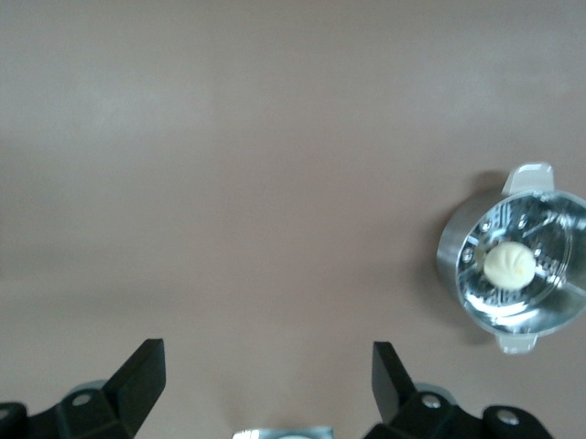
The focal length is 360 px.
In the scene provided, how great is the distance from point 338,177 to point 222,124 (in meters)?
0.208

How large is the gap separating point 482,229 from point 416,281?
5.73 inches

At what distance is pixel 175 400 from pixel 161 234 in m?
0.331

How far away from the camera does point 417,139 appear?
0.580 meters

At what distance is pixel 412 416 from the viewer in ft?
0.322

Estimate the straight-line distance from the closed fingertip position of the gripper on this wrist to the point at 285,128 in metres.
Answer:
0.459

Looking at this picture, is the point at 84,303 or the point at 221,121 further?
the point at 84,303

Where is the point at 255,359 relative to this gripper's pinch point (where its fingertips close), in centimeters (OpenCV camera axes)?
(-6.5, 20.1, 49.8)

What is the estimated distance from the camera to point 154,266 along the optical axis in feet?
2.033

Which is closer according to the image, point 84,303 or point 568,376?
point 84,303

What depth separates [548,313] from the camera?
613mm

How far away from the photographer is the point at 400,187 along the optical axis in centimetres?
59.6

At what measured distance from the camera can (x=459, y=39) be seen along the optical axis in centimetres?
54.8

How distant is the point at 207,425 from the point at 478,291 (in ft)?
1.894

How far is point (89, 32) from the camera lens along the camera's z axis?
53.8 cm

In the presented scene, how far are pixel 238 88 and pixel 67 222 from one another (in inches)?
14.58

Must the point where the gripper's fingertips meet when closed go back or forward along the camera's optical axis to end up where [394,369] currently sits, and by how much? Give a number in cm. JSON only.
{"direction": "back", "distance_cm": 4.1}

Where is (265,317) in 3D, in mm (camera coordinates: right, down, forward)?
(-53, 176, 644)

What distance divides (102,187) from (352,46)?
467 millimetres

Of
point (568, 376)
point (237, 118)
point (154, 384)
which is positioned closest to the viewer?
point (154, 384)

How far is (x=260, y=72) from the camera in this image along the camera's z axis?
1.817ft

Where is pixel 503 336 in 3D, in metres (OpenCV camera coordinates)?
(0.344, 0.191, 0.581)

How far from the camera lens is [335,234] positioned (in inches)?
24.07

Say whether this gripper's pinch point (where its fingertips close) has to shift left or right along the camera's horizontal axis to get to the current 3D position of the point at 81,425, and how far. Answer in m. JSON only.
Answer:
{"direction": "left", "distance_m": 0.047}

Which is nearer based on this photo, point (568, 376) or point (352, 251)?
point (352, 251)

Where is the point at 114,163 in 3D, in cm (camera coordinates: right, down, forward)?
(-29.7, -9.5, 58.1)

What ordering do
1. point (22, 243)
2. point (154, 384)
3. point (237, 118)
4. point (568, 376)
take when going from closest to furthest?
point (154, 384), point (237, 118), point (22, 243), point (568, 376)
